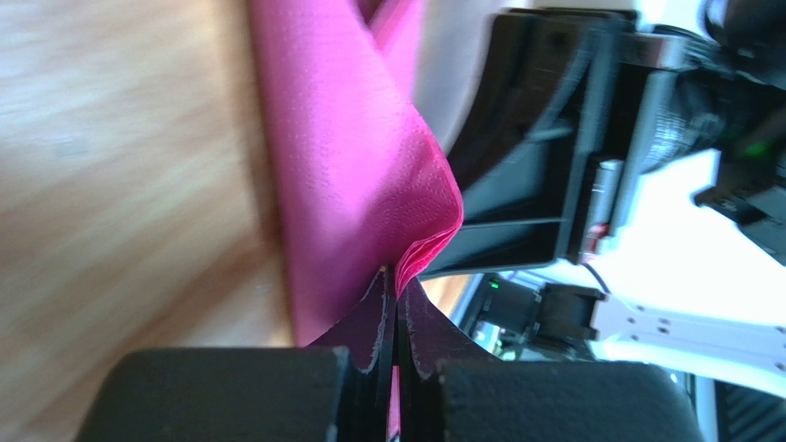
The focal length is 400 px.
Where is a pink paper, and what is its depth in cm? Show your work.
Position in the image: (369, 197)
Edge pixels: (275, 172), (439, 148)
Span in the image = √((439 − 275)² + (172 − 148)²) = 166 px
Real span ≈ 4.7 cm
Distance from the camera = focal length × real span ÷ span in the image = 400 × 4.7 ÷ 166 = 11.3 cm
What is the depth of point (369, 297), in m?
0.108
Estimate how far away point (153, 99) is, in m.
0.072
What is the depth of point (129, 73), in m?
0.068
